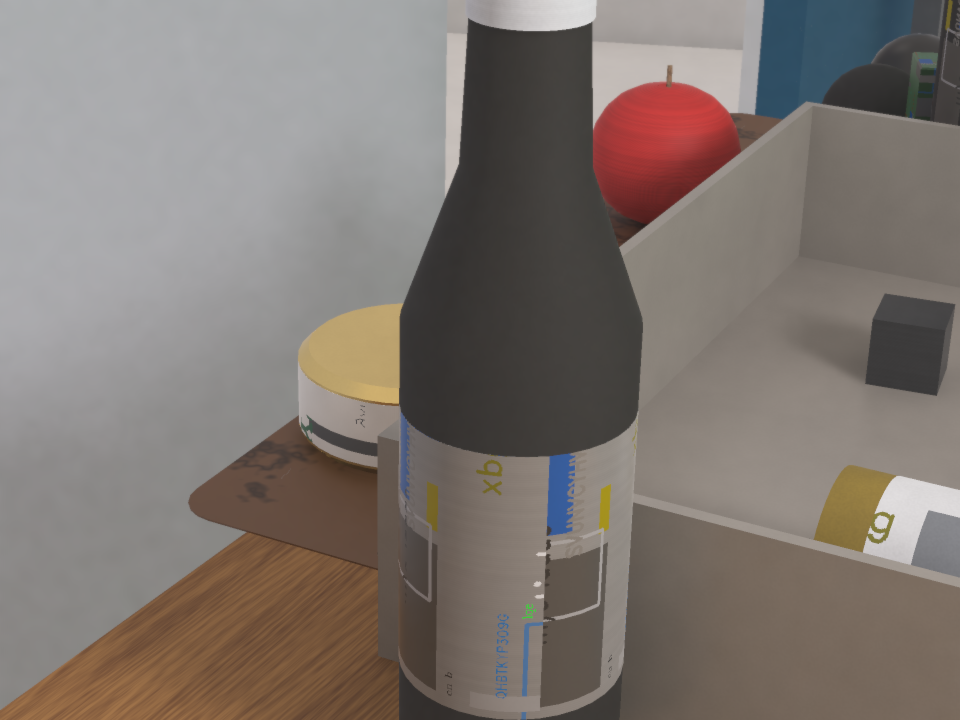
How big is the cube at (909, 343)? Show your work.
Actual size ≈ 3.8 cm
Endpoints: (902, 389), (916, 298)
Apparent size = √((916 - 902)² + (389 - 298)²) = 92 px
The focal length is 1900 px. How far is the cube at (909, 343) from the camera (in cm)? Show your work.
Depth = focal length × actual size / apparent size = 1900 × 3.8 / 92 = 78.5 cm
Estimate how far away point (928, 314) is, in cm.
74.7
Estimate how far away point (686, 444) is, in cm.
70.3
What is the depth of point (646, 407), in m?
0.731
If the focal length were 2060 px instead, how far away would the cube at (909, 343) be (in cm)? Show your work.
Depth = focal length × actual size / apparent size = 2060 × 3.8 / 92 = 85.1 cm
